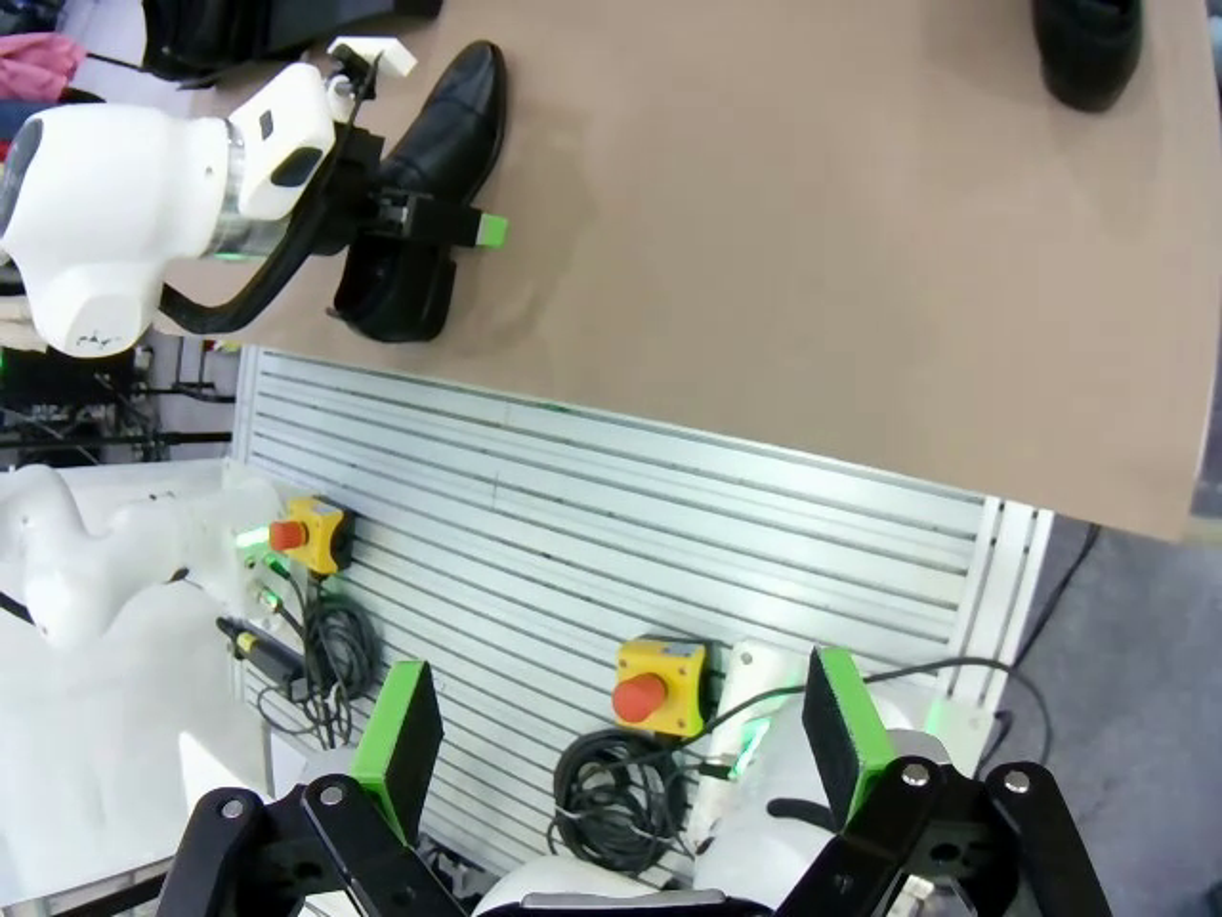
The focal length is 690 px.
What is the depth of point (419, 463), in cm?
78.6
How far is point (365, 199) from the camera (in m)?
0.400
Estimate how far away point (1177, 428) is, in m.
0.327
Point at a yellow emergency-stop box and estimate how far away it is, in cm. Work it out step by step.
Pixel: (653, 682)
Opposite edges: (657, 732), (663, 639)
Span in pixels = sqrt((663 - 657)^2 + (732 - 639)^2) = 93 px
Real span ≈ 8.4 cm
Depth = focal length * real span / span in pixels = 690 * 8.4 / 93 = 62.3 cm
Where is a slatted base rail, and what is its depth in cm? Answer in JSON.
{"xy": [631, 495], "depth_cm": 65.9}
